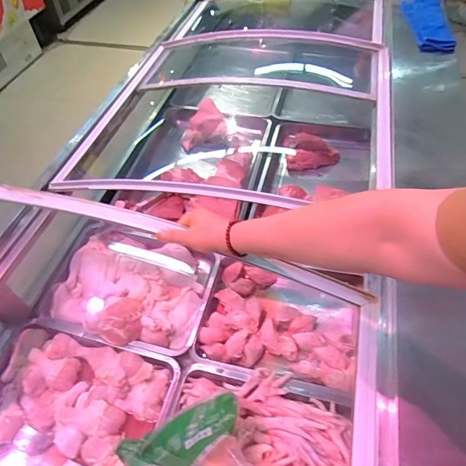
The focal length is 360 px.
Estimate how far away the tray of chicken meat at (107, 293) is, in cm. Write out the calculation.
Edges: (68, 269), (203, 313)
Real size: about 35.0 cm
Size in the image = sqrt((203 - 68)^2 + (313 - 269)^2) = 142 px
Distance = focal length * real size / size in the image = 360 * 35.0 / 142 = 88.7 cm
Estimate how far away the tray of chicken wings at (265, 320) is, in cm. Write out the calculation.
Edges: (205, 306), (357, 344)
Real size: about 36.3 cm
Size in the image = sqrt((357 - 205)^2 + (344 - 306)^2) = 157 px
Distance = focal length * real size / size in the image = 360 * 36.3 / 157 = 83.2 cm
